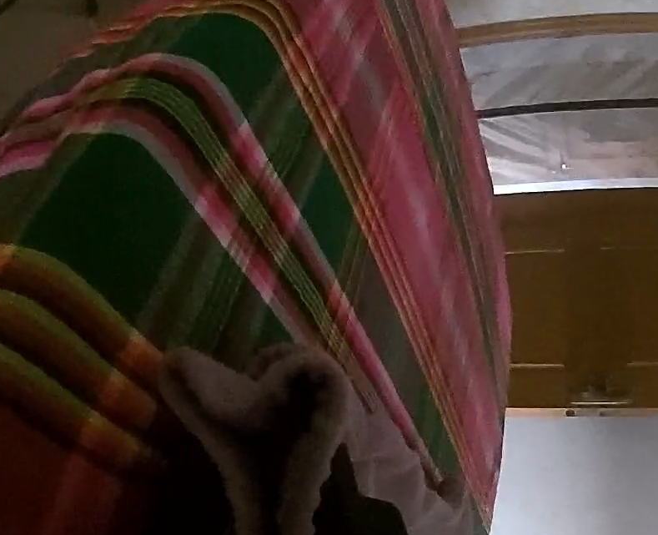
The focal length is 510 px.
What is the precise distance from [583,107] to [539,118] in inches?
7.37

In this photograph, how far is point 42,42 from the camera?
30.52 inches

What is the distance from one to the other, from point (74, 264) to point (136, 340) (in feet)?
0.078

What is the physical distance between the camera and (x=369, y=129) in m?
0.263

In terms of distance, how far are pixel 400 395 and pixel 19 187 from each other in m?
0.228

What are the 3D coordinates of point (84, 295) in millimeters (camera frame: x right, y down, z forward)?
(-52, 5, 101)

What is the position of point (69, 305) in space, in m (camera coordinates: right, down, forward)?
(-0.054, 0.007, 0.097)

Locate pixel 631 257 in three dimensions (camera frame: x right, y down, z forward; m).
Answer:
(1.091, -0.064, 1.627)

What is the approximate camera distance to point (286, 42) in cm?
19.0

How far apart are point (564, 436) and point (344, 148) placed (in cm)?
159.4

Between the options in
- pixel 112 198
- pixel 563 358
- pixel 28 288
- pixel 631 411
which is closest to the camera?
pixel 28 288

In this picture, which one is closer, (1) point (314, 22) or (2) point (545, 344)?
(1) point (314, 22)

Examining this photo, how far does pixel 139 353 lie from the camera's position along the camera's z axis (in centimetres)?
11.3

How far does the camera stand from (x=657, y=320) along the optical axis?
139.3 cm

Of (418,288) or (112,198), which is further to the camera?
(418,288)

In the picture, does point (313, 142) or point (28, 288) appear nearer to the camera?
point (28, 288)

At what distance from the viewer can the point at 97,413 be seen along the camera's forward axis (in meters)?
0.100

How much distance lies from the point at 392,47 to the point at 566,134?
6.059 feet

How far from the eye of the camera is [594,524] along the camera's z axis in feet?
4.137

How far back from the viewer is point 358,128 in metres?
0.248

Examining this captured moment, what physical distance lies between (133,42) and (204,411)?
13.2cm

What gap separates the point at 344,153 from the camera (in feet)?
0.754

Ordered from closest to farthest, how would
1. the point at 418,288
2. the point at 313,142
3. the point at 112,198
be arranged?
the point at 112,198
the point at 313,142
the point at 418,288
